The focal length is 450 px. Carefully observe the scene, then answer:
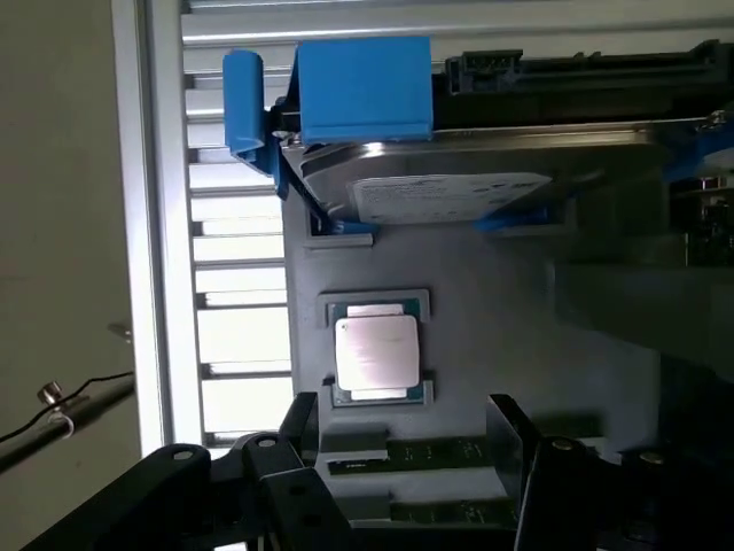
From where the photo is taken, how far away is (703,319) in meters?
0.129

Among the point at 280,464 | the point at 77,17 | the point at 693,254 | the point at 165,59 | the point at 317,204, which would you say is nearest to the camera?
the point at 280,464

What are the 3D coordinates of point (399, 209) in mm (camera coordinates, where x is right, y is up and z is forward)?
(13, 28, 180)

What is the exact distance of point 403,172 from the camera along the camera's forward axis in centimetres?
11.4

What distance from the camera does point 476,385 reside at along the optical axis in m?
0.245

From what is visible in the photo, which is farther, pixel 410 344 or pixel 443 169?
pixel 410 344

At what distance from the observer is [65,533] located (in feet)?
0.231

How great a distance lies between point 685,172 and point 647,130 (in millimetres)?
35

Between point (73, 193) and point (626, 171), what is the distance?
4.128 ft

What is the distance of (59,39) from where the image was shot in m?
1.078

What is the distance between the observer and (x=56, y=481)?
112.6cm

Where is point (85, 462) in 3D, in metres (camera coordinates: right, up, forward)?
(-0.706, -0.456, 1.122)

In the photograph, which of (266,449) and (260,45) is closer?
(266,449)

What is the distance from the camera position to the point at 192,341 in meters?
0.250

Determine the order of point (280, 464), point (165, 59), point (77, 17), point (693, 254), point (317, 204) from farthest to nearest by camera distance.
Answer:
point (77, 17) → point (165, 59) → point (693, 254) → point (317, 204) → point (280, 464)

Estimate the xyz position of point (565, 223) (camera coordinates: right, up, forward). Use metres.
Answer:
(0.090, 0.026, 0.203)

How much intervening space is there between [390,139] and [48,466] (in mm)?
1403

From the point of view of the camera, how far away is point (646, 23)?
0.789ft

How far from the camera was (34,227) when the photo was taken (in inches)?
43.26

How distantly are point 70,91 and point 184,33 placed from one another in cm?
109.4

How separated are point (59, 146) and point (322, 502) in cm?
130.6

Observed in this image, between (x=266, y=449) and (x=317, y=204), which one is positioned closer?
(x=266, y=449)

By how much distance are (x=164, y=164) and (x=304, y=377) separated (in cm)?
13.9
